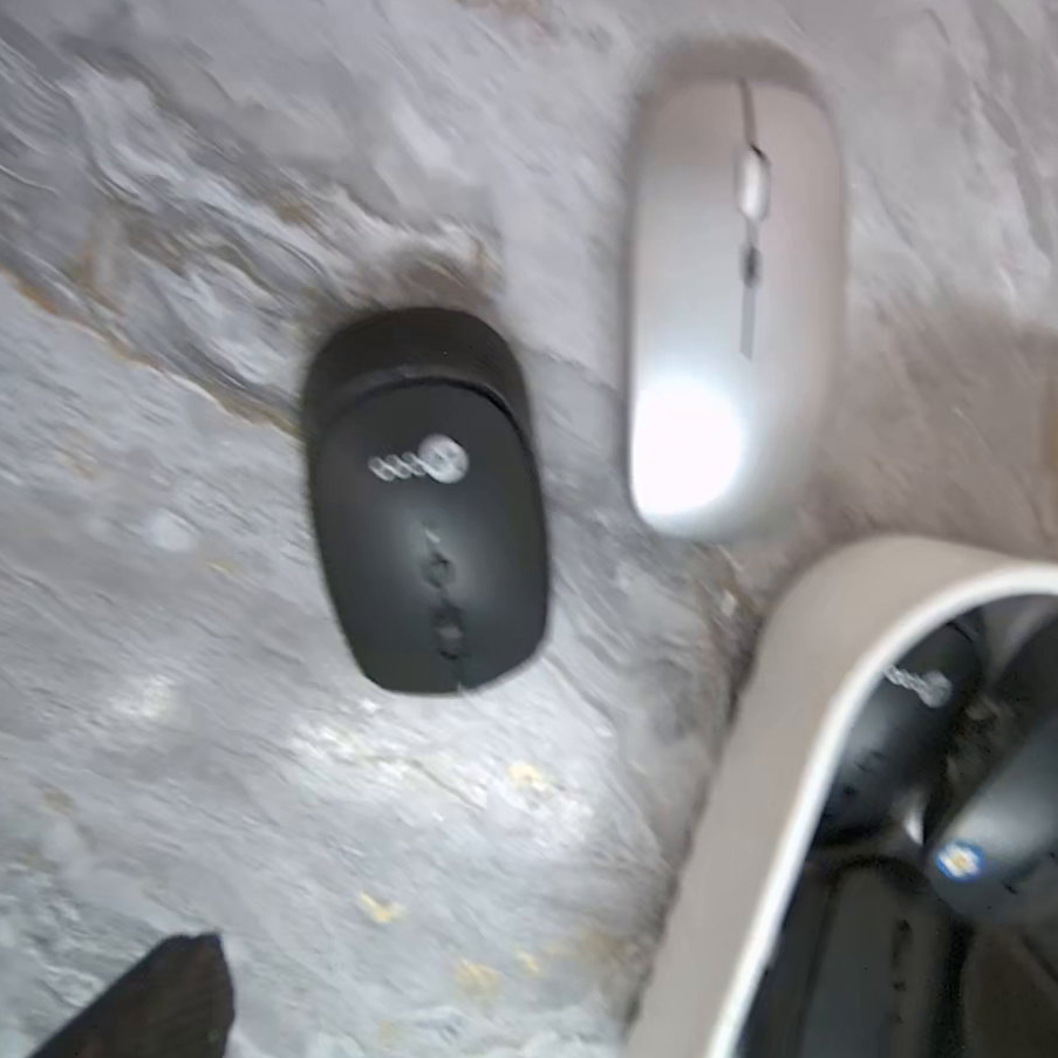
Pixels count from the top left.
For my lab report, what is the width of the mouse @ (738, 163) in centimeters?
5.4 cm.
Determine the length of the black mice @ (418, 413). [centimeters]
9.4 cm.
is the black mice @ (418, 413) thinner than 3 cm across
No.
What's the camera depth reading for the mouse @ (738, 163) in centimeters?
18.9 cm.
